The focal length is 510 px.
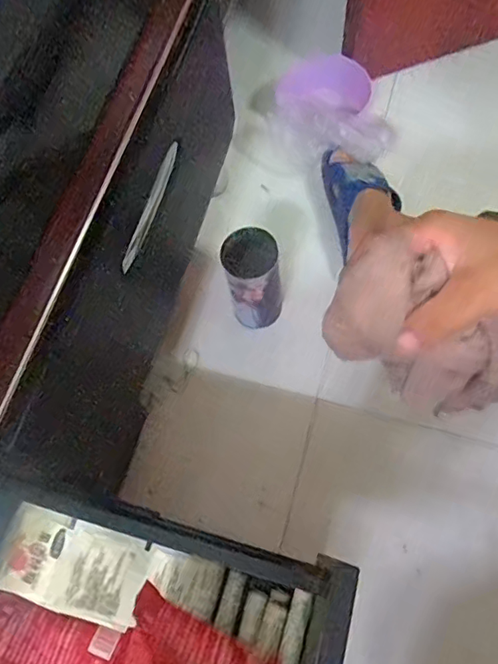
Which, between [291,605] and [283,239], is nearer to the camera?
[291,605]

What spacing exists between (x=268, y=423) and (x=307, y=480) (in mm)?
86

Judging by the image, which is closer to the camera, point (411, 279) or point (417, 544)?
point (411, 279)

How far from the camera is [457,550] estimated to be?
603mm

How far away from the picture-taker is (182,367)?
0.713 m

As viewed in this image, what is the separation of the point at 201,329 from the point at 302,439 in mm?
208

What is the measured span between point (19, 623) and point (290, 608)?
0.238m

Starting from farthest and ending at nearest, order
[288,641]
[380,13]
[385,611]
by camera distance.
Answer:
[380,13] → [385,611] → [288,641]

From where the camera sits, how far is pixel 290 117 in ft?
2.598

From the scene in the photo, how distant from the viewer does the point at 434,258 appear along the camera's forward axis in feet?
0.963

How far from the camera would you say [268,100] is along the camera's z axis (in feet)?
3.144

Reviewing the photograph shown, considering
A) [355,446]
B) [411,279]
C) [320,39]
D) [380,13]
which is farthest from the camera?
[320,39]

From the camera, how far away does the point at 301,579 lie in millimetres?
402

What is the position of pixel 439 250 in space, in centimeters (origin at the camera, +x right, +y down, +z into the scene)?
(10.8, -4.6, 29.3)

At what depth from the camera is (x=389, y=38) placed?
872 millimetres

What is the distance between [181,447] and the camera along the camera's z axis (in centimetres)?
66.2

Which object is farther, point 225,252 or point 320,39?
point 320,39

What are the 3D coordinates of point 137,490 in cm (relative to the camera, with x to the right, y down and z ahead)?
(-13.8, 19.7, 63.7)

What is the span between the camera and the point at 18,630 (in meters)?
0.445

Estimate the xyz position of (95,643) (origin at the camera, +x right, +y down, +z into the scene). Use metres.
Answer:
(-0.131, 0.266, 0.436)

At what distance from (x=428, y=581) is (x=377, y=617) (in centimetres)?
7.3

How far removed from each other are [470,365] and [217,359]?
0.450m

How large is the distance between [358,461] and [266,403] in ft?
0.449
